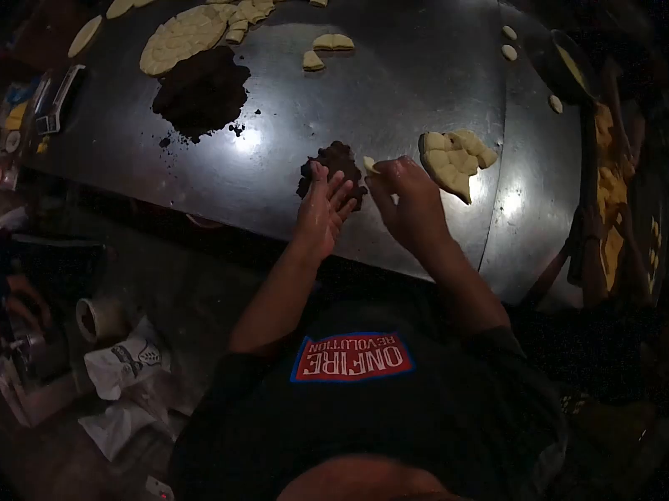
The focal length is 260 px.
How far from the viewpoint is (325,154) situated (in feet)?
1.698

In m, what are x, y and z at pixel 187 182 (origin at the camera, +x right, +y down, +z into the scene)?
(-0.386, -0.179, 0.580)

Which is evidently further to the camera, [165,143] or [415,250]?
[165,143]

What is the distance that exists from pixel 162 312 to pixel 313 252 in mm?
1583

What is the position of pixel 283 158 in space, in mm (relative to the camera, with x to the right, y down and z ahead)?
(-118, -216, 565)

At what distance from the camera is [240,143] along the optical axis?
56.2 cm

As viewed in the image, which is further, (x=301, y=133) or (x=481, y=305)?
(x=301, y=133)

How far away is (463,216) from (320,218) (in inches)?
15.64

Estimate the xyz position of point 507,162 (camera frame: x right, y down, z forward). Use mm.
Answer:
(476, -241, 558)

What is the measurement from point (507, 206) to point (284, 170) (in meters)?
0.585

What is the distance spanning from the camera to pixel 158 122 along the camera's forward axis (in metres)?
0.574

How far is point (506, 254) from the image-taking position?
0.582 meters

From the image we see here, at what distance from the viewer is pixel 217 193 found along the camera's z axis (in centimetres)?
57.1

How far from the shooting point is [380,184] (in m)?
0.299

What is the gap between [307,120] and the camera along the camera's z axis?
57.5cm

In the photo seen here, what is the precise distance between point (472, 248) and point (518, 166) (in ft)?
0.950

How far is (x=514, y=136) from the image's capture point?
559 millimetres

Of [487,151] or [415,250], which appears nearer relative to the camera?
[415,250]

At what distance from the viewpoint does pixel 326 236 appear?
1.228ft

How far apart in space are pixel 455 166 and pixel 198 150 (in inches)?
25.53

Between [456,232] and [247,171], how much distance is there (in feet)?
1.731
